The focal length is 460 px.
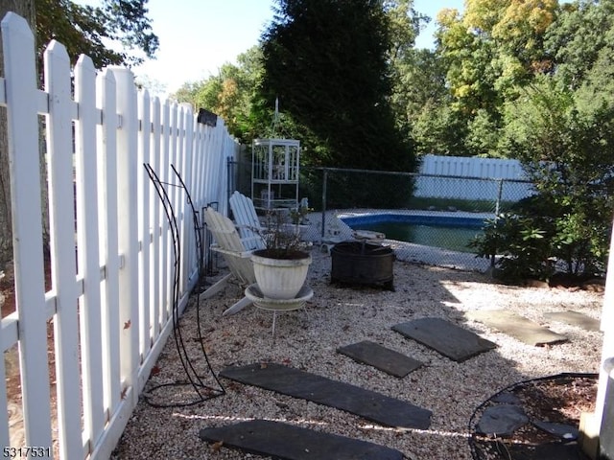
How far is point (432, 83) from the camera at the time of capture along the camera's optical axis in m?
27.6

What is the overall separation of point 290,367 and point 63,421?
1.65 metres

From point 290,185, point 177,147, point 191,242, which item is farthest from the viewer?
point 290,185

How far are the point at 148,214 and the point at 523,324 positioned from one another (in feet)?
10.8

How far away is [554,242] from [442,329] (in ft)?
7.79

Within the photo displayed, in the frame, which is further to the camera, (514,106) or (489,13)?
(489,13)

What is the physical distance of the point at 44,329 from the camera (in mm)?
1397

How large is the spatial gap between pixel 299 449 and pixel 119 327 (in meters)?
1.05

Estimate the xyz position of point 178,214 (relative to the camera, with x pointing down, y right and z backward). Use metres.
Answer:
(-0.13, -1.06, -3.84)

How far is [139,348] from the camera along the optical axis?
8.53 ft

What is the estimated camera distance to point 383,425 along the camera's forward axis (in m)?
2.43

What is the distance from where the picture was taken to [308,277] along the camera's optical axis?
18.2 ft

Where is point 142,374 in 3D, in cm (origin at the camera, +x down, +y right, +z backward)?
(83, -94, -265)

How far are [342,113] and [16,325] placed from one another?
38.6 ft

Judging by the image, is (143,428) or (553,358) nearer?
(143,428)

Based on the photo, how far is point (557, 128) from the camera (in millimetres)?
5512

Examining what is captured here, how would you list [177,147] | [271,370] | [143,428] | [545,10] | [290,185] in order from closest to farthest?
1. [143,428]
2. [271,370]
3. [177,147]
4. [290,185]
5. [545,10]

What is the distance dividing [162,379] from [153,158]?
1.38 metres

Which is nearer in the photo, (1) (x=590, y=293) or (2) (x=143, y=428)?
(2) (x=143, y=428)

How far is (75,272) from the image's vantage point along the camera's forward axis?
167 centimetres

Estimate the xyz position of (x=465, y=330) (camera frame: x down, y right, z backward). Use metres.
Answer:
(0.85, 1.34, -3.90)

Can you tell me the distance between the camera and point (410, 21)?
2588cm

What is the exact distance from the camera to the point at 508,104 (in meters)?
17.8
